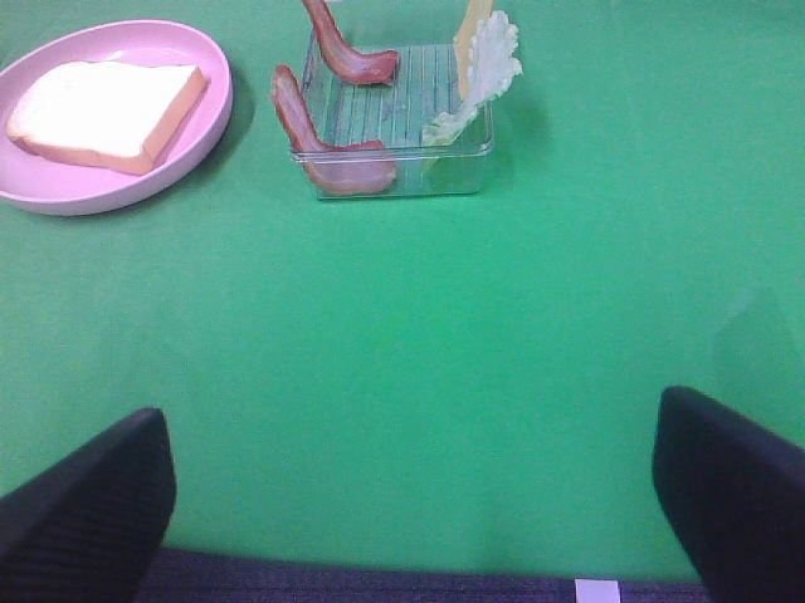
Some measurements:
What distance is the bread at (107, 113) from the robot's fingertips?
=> 0.447 m
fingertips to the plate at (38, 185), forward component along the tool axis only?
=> 0.363 m
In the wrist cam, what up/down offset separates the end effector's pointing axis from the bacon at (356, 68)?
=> up by 0.049 m
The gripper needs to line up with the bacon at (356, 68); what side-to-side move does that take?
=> left by 0.028 m
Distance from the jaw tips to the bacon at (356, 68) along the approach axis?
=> 0.435 m
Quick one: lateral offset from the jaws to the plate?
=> left by 0.260 m
